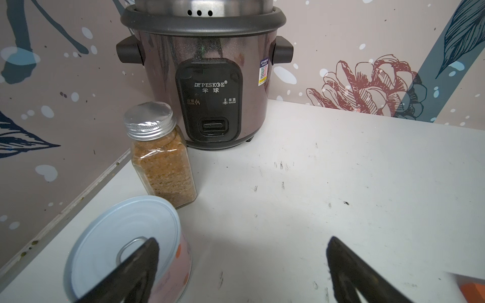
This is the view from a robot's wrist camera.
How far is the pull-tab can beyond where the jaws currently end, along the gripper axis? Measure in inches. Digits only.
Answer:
0.9
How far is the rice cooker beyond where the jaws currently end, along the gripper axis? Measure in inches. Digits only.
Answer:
5.2
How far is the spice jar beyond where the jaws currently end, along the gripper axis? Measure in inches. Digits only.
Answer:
3.0
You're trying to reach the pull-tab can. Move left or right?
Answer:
left
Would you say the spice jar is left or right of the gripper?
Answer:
left
